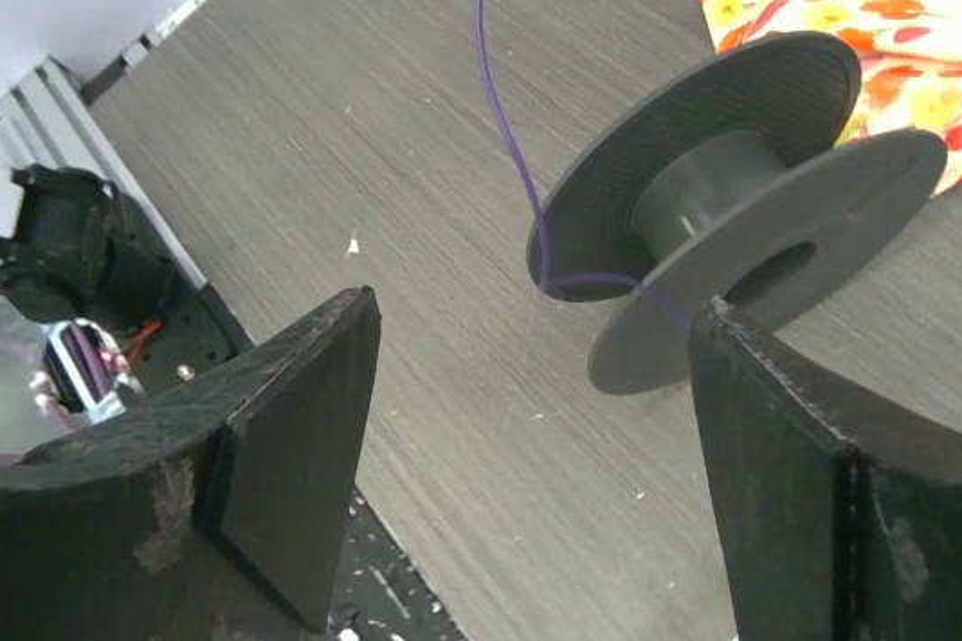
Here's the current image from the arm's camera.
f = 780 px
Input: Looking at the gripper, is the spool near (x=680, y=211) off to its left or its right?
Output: right
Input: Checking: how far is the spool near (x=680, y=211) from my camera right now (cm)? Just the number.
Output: 37.0
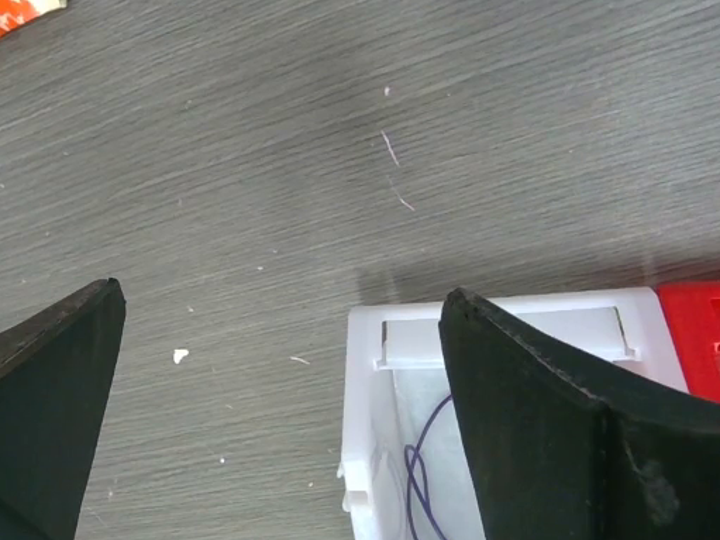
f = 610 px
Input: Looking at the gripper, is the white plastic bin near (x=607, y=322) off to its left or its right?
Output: right
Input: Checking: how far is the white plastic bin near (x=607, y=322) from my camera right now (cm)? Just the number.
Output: 22.9
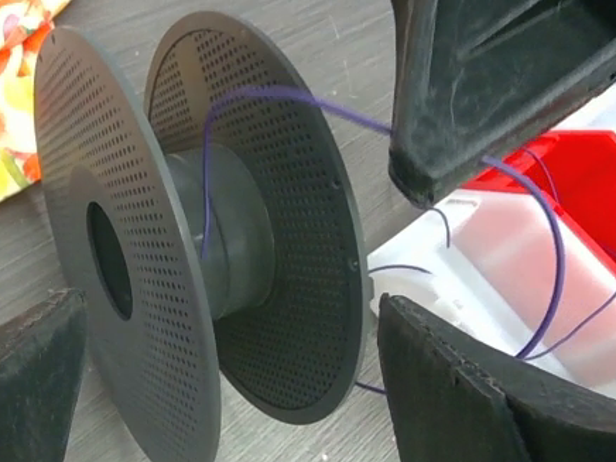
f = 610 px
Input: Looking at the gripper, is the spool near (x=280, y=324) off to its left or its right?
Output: right
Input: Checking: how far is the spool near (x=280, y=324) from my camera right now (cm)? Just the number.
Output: 27.4
